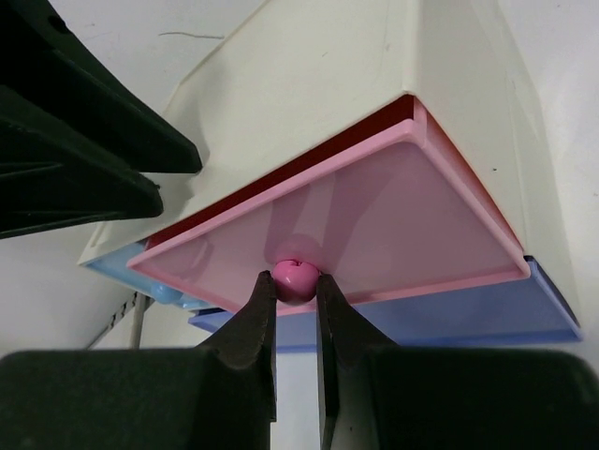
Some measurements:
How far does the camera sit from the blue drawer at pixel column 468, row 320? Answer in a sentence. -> It's 0.165 m away.
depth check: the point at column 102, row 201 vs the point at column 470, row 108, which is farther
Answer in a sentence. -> That would be the point at column 102, row 201.
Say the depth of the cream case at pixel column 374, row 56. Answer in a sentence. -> It's 0.101 m away.
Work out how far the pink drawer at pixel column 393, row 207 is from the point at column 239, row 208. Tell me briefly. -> approx 0.048 m
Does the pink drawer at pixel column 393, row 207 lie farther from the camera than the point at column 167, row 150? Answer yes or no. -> no
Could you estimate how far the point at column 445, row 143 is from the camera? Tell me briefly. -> Close to 0.089 m.
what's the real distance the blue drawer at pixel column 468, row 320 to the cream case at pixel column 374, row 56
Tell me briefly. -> Around 0.122 m, point to point.
